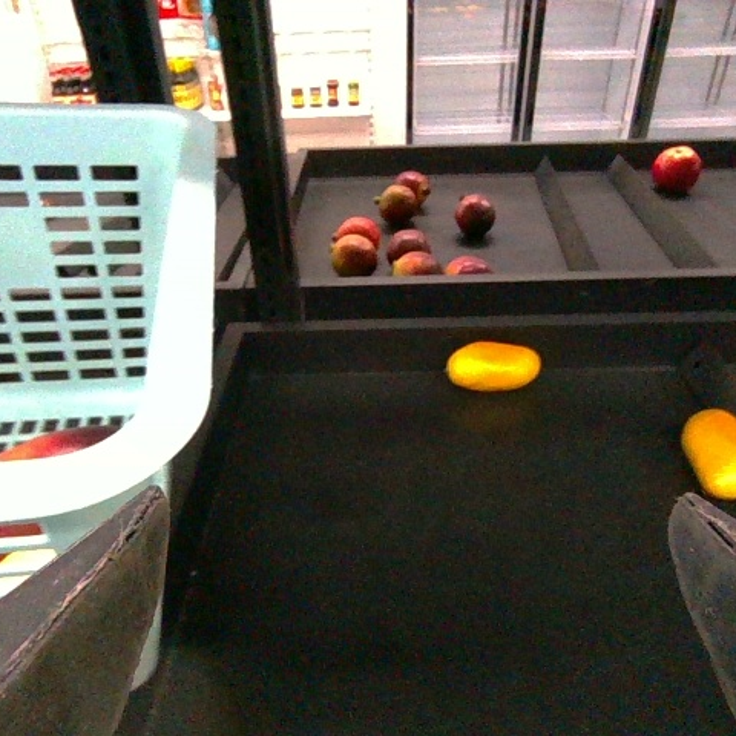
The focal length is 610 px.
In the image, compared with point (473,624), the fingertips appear higher.
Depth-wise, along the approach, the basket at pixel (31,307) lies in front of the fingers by 28 centimeters.
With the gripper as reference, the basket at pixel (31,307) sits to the left.
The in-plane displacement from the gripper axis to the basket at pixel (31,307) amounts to 23 centimeters to the left and 9 centimeters down.
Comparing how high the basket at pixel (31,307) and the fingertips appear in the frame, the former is higher.
